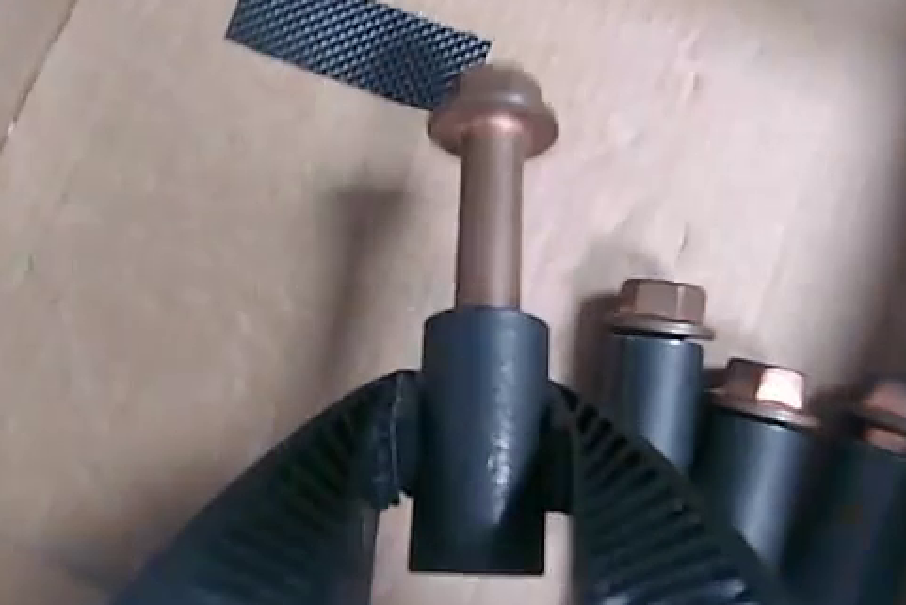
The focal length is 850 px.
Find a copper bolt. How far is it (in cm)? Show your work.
Pixel: (494, 198)
Edge pixels: (492, 65), (492, 306)
Span in the image = 306 − 65 = 241 px
Real span ≈ 4.0 cm
Distance from the camera = focal length × real span ÷ span in the image = 850 × 4.0 ÷ 241 = 14.1 cm
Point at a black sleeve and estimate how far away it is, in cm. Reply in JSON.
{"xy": [479, 481], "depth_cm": 12.1}
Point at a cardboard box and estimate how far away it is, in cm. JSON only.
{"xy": [176, 264], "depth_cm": 16.2}
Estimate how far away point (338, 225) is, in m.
0.165
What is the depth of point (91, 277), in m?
0.160
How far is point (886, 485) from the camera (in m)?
0.148
